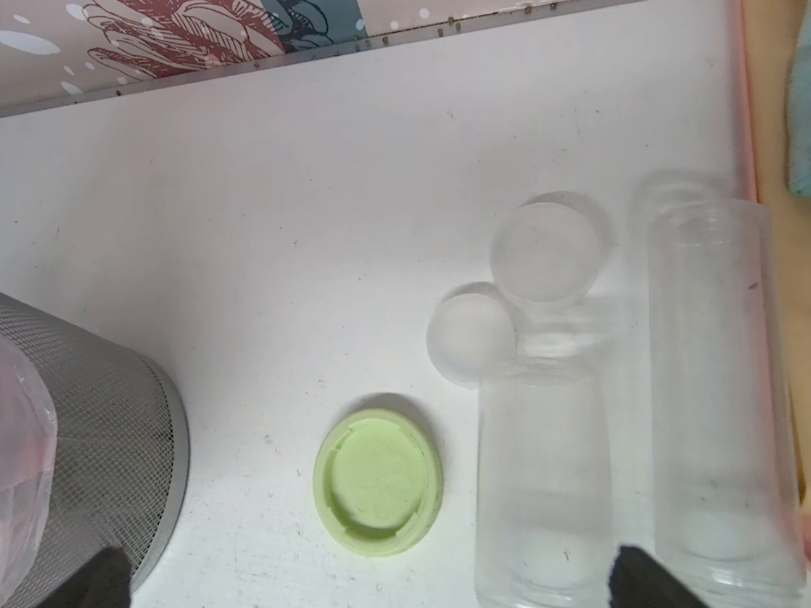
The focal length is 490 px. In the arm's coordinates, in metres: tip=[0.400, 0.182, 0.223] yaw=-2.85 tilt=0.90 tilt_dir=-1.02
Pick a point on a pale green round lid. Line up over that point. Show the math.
Pale green round lid: pixel (379, 474)
Where the gripper would land: (478, 535)
Gap right in the image ≈ -0.058 m
Gap up in the image ≈ 0.031 m
Image right, in the arm's axes = (cos(yaw), sin(yaw)) = (cos(-2.85), sin(-2.85)) = (-0.958, -0.287)
Image up, in the arm's axes = (-sin(yaw), cos(yaw)) = (0.287, -0.958)
Move = gap right × image right + gap up × image up = -0.058 × (-0.958, -0.287) + 0.031 × (0.287, -0.958) = (0.064, -0.013) m
Goal = tip + move = (0.400, 0.182) + (0.064, -0.013) = (0.464, 0.169) m
Distance to move = √(0.064² + (-0.013)²) = 0.065 m
Already lined up (within 0.02 m)? 0.065 ≥ 0.02, so no
